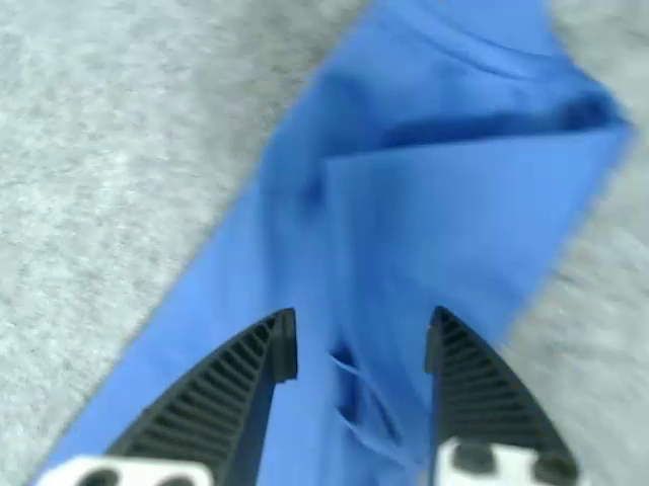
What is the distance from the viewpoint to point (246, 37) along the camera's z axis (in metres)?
0.187

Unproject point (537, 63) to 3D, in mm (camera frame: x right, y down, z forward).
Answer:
(77, -65, 165)

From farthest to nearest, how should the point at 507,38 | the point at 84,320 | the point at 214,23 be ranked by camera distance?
1. the point at 84,320
2. the point at 214,23
3. the point at 507,38

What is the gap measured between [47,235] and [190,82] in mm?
97

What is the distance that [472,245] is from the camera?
0.585 ft

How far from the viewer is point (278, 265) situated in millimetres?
196

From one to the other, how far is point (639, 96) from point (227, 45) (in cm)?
15.8

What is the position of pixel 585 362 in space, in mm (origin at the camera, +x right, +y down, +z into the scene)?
(104, 47, 182)

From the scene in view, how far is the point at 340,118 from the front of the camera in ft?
0.595

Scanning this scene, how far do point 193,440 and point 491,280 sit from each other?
132 mm

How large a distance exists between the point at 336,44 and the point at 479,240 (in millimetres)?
95

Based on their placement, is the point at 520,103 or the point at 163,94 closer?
the point at 520,103

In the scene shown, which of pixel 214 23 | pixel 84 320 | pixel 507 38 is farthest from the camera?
pixel 84 320

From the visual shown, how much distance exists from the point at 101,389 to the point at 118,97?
0.440ft

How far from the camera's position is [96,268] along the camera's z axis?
8.24 inches

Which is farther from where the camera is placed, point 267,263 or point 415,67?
point 267,263

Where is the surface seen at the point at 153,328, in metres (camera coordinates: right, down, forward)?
(-0.077, 0.038, 0.209)

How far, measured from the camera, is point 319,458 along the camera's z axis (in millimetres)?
204

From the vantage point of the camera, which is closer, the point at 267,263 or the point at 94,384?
the point at 267,263

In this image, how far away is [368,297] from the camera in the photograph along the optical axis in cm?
18.9

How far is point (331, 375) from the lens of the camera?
0.198 meters

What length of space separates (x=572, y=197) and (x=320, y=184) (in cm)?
9.4

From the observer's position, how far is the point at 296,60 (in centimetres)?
18.4
